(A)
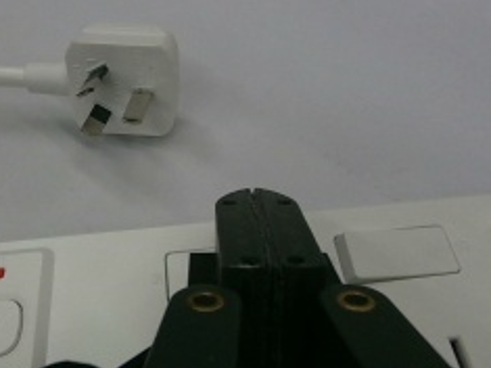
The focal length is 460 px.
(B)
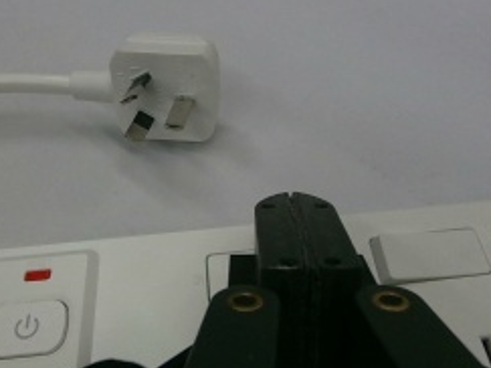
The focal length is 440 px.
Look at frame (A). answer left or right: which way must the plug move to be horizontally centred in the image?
right
